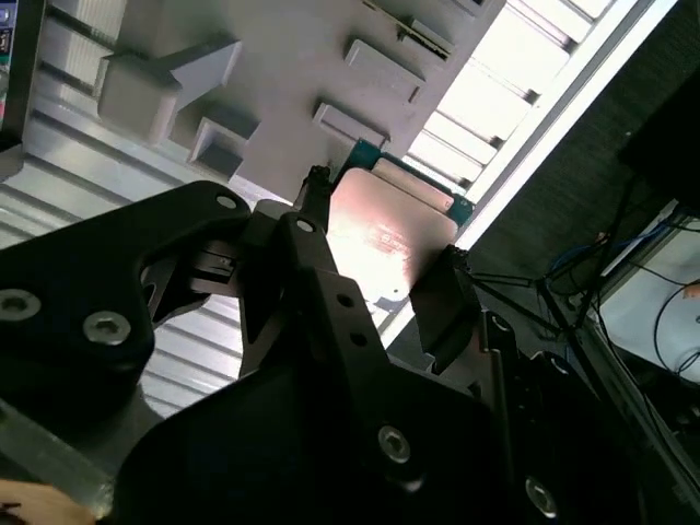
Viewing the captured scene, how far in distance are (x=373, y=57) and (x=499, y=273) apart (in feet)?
4.04

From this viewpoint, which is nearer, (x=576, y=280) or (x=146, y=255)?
(x=146, y=255)

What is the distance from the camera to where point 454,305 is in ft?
0.43

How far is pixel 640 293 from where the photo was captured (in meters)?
1.27

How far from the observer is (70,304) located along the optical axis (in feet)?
0.21

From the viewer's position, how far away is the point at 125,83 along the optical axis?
181 millimetres

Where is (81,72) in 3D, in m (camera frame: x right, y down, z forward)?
(-0.197, -0.139, 0.318)

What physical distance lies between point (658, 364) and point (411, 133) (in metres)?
1.55

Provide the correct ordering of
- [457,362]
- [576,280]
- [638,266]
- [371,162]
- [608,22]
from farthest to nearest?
[576,280], [638,266], [608,22], [371,162], [457,362]

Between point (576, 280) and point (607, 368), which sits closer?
point (607, 368)

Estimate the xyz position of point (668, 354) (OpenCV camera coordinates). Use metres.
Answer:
(1.057, 0.311, 1.414)

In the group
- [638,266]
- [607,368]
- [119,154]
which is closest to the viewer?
[119,154]

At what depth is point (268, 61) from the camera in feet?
1.00

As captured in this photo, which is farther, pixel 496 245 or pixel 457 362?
pixel 496 245

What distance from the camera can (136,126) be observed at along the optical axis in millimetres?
190

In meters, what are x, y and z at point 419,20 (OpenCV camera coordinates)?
(0.048, -0.160, 0.287)

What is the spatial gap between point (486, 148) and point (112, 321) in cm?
32.5

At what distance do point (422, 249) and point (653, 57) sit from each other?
4.156ft

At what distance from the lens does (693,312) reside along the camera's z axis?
1.31 metres

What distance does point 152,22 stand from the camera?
29.3 centimetres

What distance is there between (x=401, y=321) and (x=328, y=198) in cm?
32.0

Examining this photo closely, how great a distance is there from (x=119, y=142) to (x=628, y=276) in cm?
133.7

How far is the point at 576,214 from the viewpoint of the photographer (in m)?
1.30
